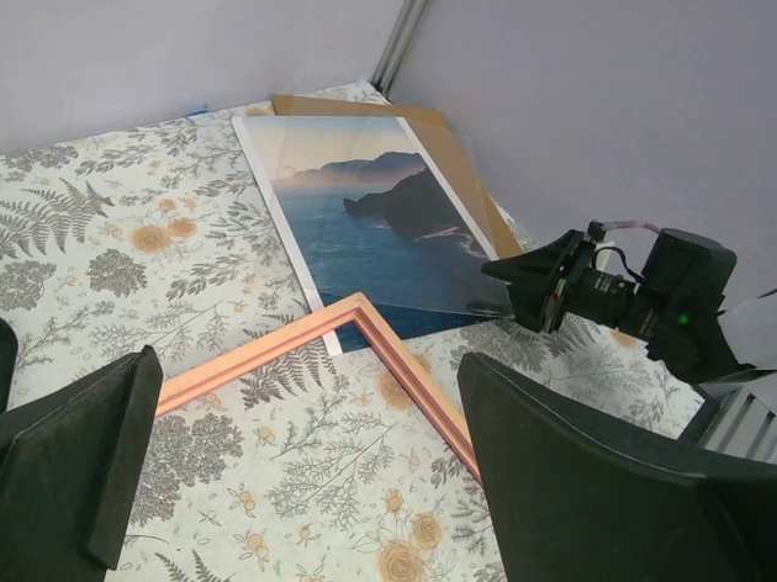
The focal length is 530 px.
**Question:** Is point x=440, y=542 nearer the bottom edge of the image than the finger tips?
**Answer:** yes

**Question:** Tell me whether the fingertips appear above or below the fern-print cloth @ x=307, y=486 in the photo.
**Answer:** above

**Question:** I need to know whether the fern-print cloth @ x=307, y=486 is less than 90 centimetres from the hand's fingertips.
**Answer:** yes

